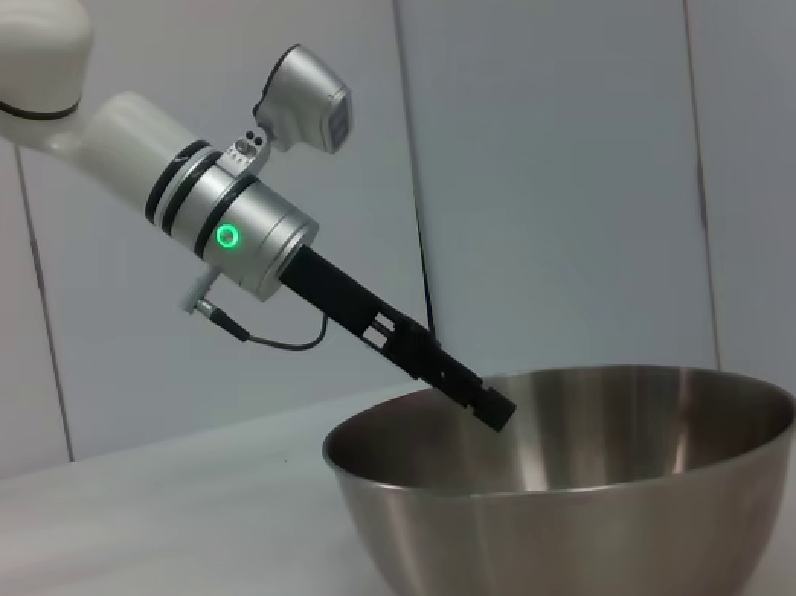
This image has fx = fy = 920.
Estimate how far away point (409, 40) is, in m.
1.015
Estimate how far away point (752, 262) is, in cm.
67.1
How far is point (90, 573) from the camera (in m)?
0.572
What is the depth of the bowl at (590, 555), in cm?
39.2
